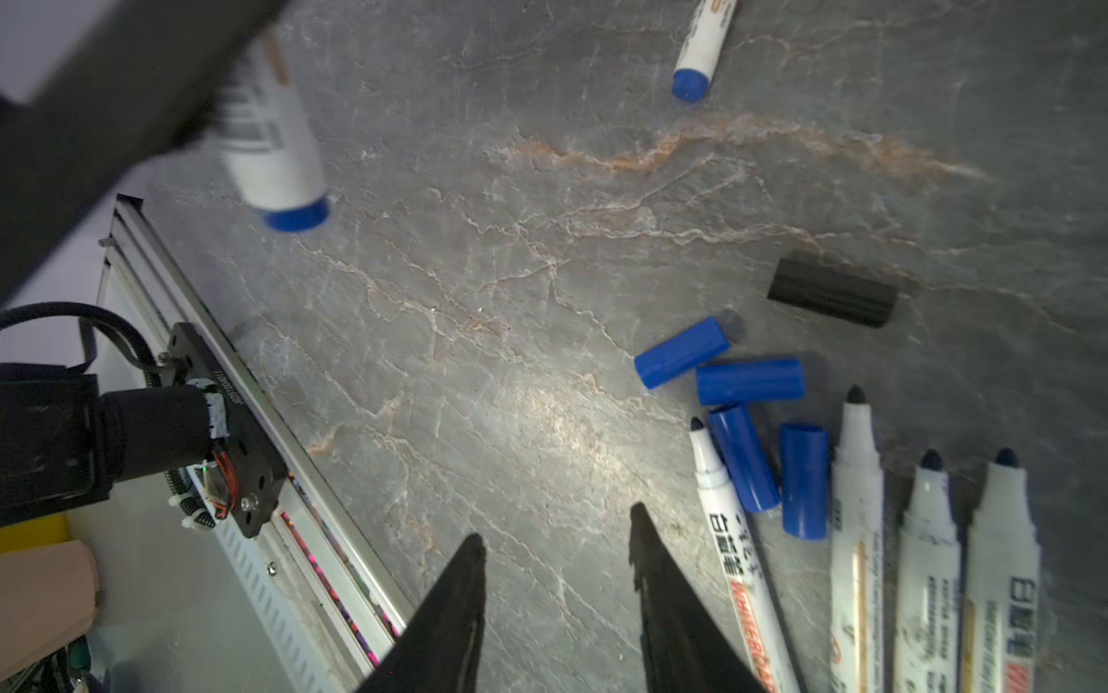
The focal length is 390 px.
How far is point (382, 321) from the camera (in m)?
0.24
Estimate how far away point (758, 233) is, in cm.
14.4
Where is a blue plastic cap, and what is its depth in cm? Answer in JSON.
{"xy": [690, 82], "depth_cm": 14.5}
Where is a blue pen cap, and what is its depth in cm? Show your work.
Location: (802, 439)
Opposite edges: (804, 424), (804, 539)
Apparent size = 539 - 424 = 115 px
Physical size ≈ 3.6 cm
Distance from the camera = focal length × physical size / apparent size = 390 × 3.6 / 115 = 12.2 cm
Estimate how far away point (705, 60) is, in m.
0.14
